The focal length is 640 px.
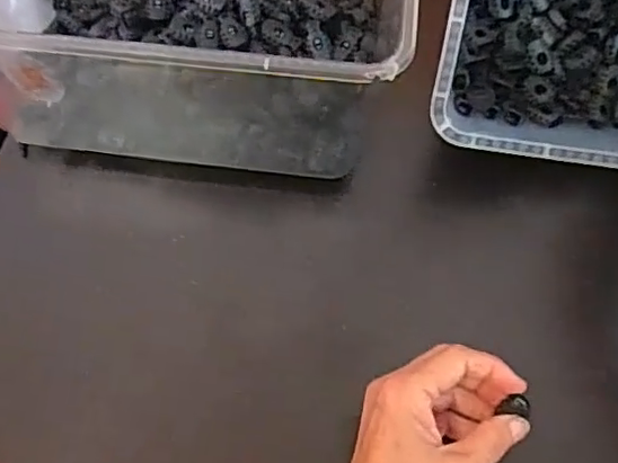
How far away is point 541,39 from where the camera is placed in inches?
16.82

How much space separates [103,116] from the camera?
450 millimetres

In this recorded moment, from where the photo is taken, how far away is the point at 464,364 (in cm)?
34.3

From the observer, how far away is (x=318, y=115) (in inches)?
16.95

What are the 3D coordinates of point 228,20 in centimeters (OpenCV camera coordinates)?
(-5.7, -14.6, 44.1)

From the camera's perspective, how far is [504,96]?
0.422m

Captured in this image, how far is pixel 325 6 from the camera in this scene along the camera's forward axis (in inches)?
17.89

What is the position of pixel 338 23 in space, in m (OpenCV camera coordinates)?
(0.020, -0.150, 0.465)

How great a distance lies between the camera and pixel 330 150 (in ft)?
1.466

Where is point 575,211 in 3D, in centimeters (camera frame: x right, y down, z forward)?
(20.2, -1.6, 50.8)

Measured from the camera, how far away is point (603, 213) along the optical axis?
1.638 ft

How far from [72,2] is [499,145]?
14.07 inches

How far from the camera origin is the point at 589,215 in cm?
50.4
